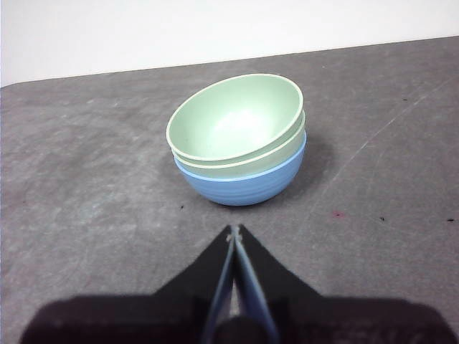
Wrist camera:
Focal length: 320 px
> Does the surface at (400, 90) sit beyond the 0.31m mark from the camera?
yep
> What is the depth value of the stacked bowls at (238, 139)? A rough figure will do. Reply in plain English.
I'd estimate 0.38m.
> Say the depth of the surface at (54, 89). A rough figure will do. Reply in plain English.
Estimated at 0.83m.
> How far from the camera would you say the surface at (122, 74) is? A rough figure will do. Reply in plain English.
The depth is 0.84m.
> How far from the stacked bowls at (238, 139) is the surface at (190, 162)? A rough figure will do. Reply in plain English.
Close to 0.11m.
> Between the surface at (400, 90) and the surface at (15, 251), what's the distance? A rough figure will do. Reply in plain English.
0.53m
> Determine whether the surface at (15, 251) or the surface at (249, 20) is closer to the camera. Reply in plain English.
The surface at (15, 251) is nearer the lens.
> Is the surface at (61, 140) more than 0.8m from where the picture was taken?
nope
